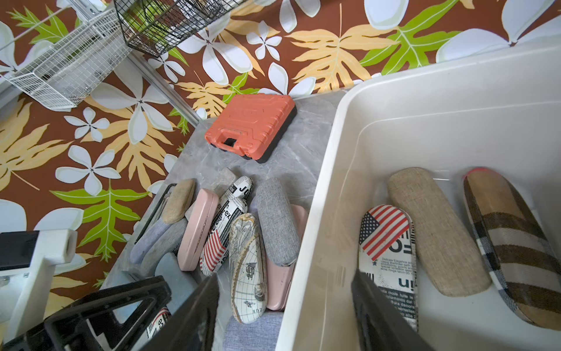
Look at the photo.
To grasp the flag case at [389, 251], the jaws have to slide right.
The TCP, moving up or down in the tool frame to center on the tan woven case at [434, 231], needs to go 0.080 metres down.
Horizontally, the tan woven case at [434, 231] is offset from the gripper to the right.
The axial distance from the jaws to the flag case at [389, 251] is 0.119 metres.
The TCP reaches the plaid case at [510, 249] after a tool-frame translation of 0.226 metres to the right, 0.059 metres down and 0.082 metres forward.
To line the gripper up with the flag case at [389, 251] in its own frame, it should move 0.136 metres to the right and 0.102 metres down.
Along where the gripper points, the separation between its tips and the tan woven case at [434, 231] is 0.129 metres.
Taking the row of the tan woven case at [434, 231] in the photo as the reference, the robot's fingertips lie below it.
